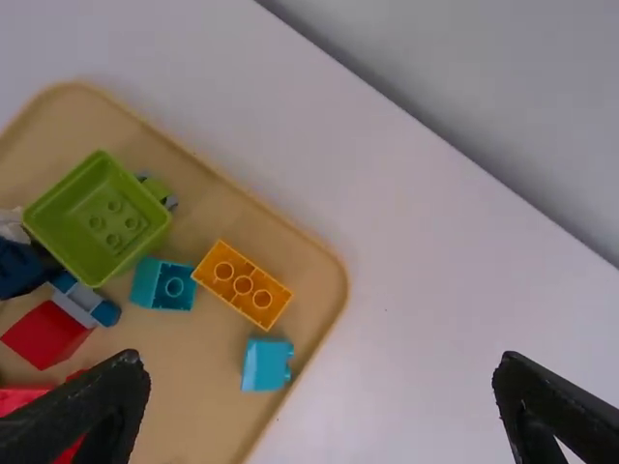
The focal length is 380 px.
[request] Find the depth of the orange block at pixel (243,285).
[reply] 262 millimeters
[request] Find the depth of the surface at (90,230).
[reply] 251 millimeters
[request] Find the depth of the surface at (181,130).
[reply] 287 millimeters
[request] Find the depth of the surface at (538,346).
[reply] 310 millimeters
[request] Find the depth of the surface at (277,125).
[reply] 297 millimeters
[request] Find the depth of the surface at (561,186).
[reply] 316 millimeters
